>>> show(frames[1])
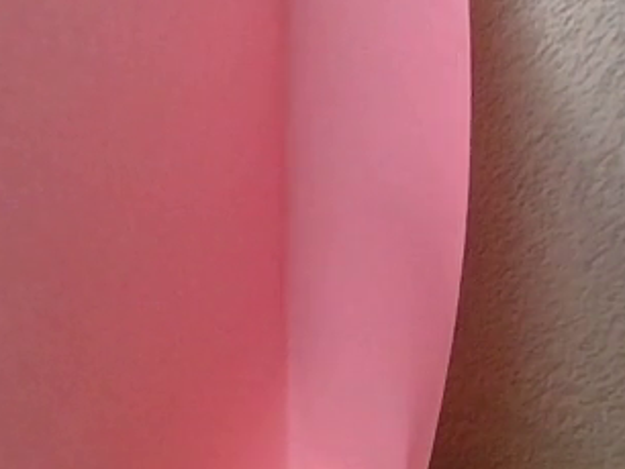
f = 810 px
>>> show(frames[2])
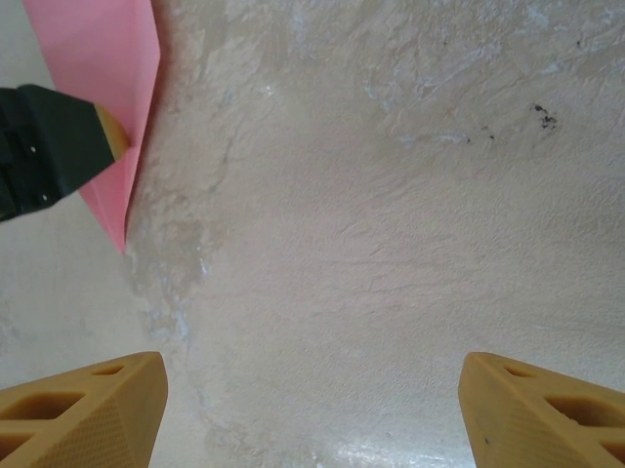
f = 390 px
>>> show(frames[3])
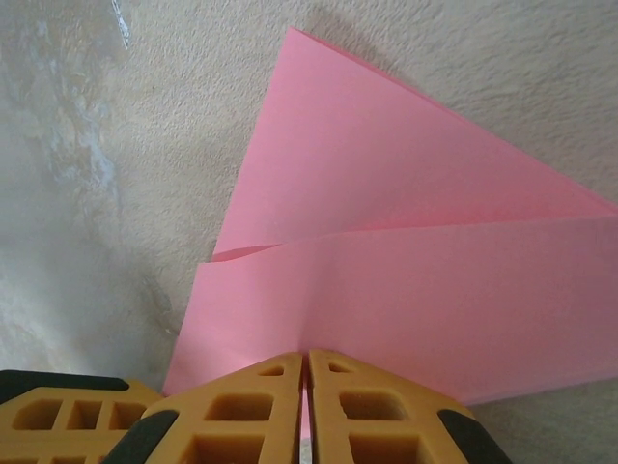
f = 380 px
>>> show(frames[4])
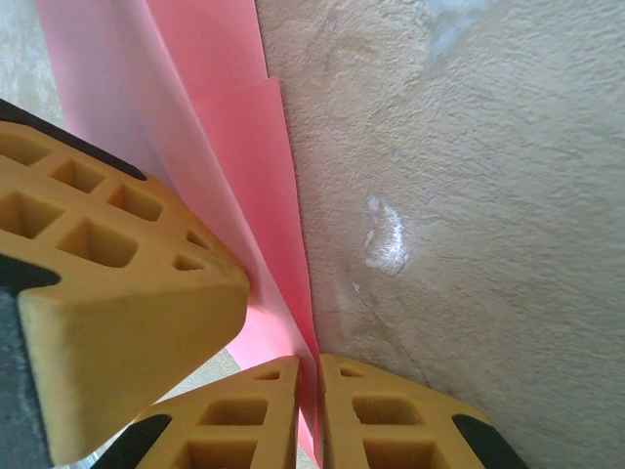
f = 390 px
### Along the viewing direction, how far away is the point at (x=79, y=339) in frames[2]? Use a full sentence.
The camera sees the point at (x=79, y=339) in frames[2] at a depth of 31.0 centimetres.

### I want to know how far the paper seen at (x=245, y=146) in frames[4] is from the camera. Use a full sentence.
In camera coordinates, the paper seen at (x=245, y=146) in frames[4] has a depth of 8.5 centimetres.

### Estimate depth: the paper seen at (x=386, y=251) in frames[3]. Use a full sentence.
The z-distance from the camera to the paper seen at (x=386, y=251) in frames[3] is 6.9 centimetres.

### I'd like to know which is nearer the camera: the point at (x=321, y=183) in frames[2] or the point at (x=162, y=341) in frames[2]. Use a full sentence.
In the comparison between the point at (x=321, y=183) in frames[2] and the point at (x=162, y=341) in frames[2], the closer to the camera is the point at (x=321, y=183) in frames[2].

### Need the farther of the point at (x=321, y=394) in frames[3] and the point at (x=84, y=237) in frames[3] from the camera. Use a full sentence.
Seen from the camera, of the point at (x=321, y=394) in frames[3] and the point at (x=84, y=237) in frames[3] the further one is the point at (x=84, y=237) in frames[3].

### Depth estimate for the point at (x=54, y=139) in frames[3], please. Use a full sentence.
Judging by eye, the point at (x=54, y=139) in frames[3] is 12.7 centimetres from the camera.

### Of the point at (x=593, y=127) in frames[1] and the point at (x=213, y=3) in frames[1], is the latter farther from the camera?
yes

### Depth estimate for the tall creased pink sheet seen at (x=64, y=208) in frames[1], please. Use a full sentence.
The z-distance from the camera to the tall creased pink sheet seen at (x=64, y=208) in frames[1] is 8.8 centimetres.

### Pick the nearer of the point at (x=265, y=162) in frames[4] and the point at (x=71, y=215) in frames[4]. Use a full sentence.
Between the point at (x=265, y=162) in frames[4] and the point at (x=71, y=215) in frames[4], the one closer to the camera is the point at (x=71, y=215) in frames[4].

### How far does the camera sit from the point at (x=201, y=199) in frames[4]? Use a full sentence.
The point at (x=201, y=199) in frames[4] appears at a camera distance of 9.3 centimetres.

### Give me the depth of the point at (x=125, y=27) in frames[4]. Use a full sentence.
The camera is separated from the point at (x=125, y=27) in frames[4] by 9.9 centimetres.

